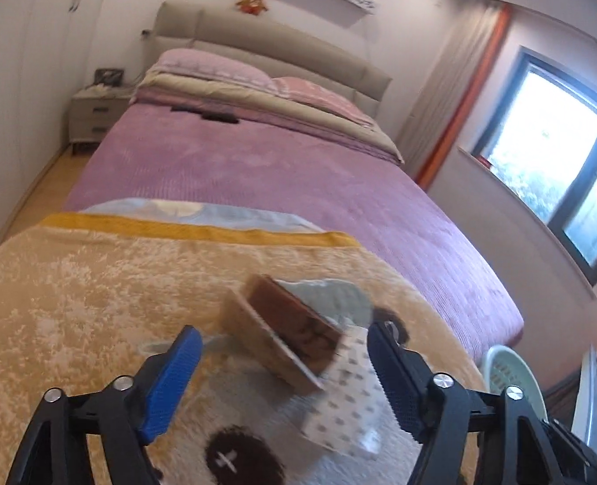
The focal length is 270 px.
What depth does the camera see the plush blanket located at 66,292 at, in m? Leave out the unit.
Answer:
0.139
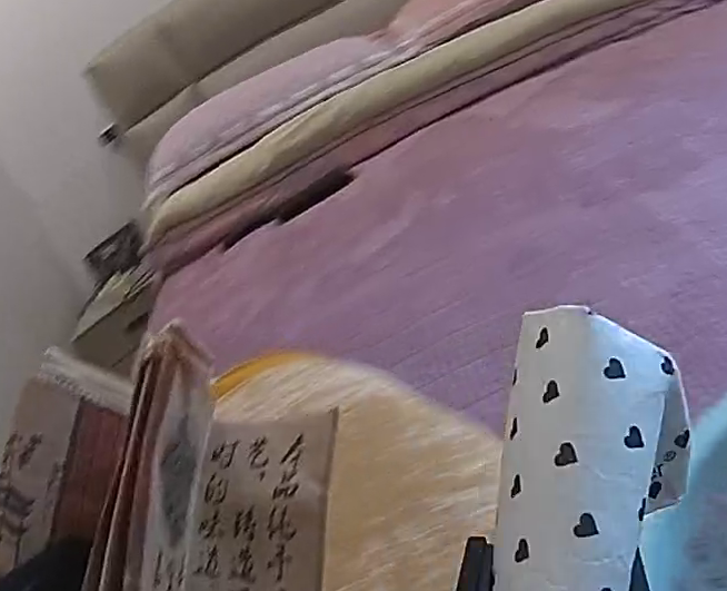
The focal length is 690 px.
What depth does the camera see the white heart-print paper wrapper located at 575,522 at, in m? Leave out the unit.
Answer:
0.088
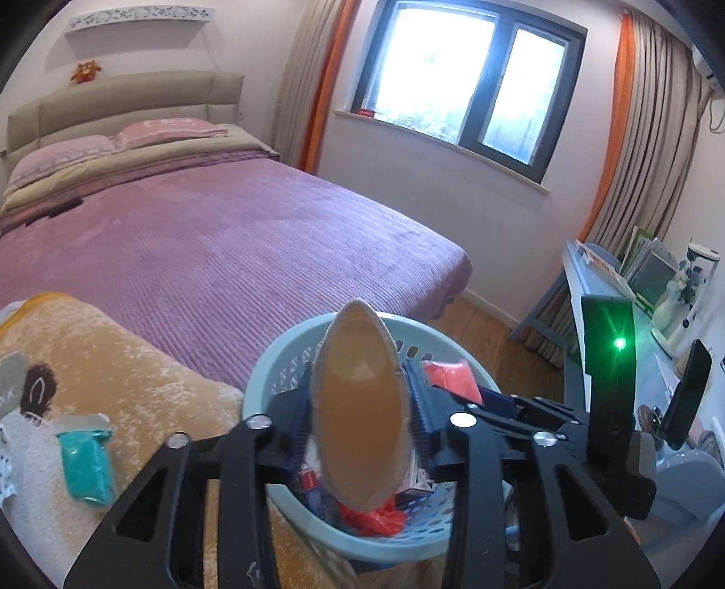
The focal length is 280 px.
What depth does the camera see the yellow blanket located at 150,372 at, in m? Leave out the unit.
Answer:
0.158
